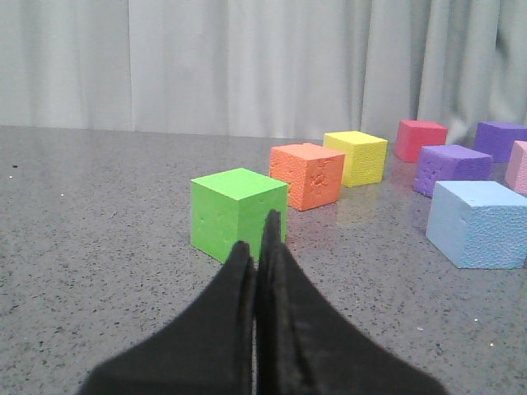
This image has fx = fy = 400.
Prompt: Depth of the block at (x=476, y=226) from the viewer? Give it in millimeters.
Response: 335 millimeters

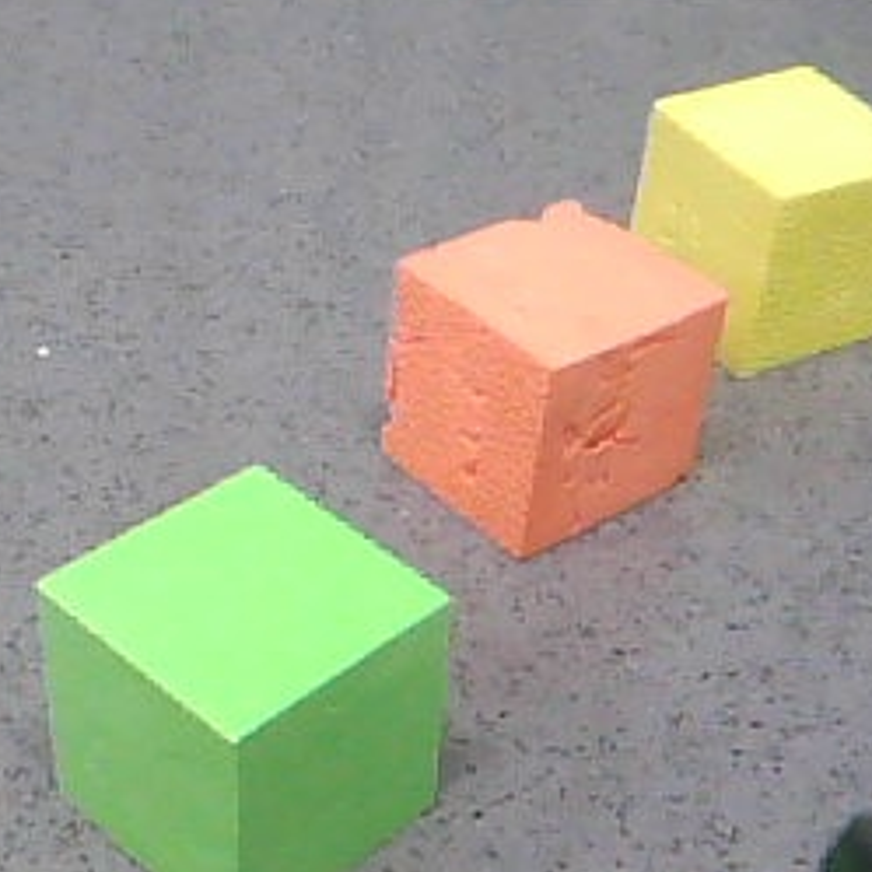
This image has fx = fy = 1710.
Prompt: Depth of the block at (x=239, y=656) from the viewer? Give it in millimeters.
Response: 330 millimeters

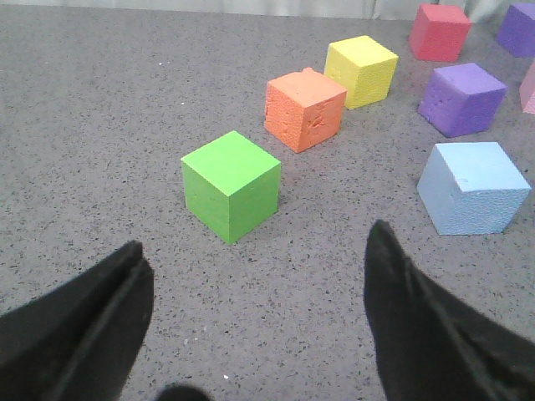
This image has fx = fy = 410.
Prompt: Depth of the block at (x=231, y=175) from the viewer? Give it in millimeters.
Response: 328 millimeters

